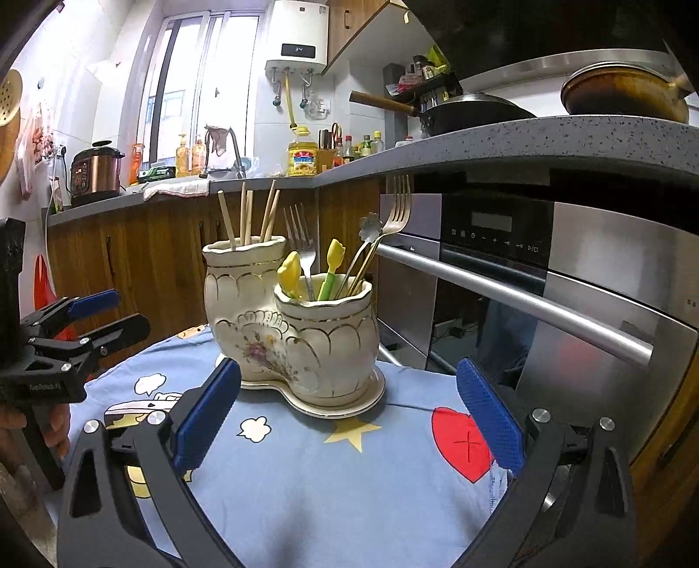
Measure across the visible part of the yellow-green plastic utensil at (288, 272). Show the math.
Real size ~ 2.9 cm
Opposite edges: (285, 294), (292, 251)
Size in the image = sqrt((292 - 285)**2 + (294 - 251)**2) = 44 px
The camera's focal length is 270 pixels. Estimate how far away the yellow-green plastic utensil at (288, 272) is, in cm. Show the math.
Distance = focal length * real size / size in the image = 270 * 2.9 / 44 = 17.8 cm
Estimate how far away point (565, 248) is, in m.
0.208
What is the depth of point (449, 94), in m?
0.866
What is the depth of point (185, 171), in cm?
120.2
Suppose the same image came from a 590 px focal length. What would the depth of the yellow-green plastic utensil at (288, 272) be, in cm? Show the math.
Distance = focal length * real size / size in the image = 590 * 2.9 / 44 = 38.9 cm
